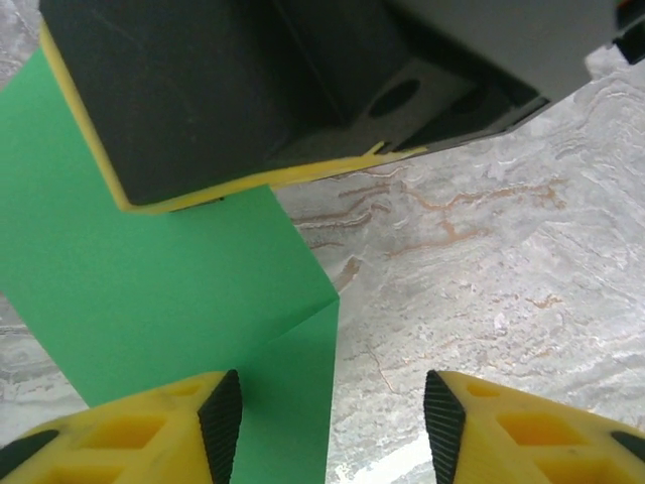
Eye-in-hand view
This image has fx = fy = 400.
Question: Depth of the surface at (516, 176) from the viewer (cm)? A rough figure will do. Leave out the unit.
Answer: 18

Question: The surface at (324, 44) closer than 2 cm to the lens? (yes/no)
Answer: no

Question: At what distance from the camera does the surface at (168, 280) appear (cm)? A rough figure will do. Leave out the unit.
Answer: 11

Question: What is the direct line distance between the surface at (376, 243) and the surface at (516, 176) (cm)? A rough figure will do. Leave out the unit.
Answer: 7

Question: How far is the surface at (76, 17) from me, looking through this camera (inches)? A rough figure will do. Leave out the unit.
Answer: 2

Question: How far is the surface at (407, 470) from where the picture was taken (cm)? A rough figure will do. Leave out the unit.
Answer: 16

